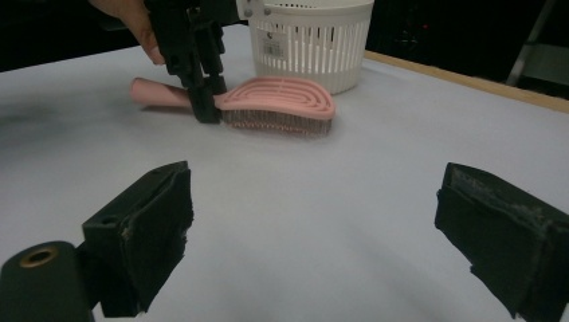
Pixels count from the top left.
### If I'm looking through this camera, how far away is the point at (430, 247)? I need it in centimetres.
18.8 centimetres.

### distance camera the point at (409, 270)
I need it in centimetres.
17.6 centimetres.

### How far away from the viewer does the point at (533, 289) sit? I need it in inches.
2.5 inches.

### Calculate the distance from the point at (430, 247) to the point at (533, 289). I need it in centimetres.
13.5 centimetres.

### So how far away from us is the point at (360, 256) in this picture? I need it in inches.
7.2 inches.

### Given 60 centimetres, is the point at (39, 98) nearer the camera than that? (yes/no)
Yes.

